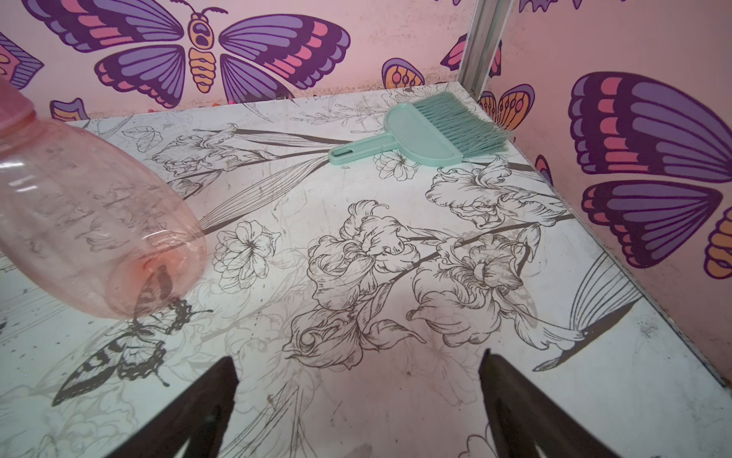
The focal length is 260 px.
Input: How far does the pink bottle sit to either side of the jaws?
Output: About 145 mm left, I think.
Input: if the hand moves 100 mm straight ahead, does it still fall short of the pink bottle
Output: nope
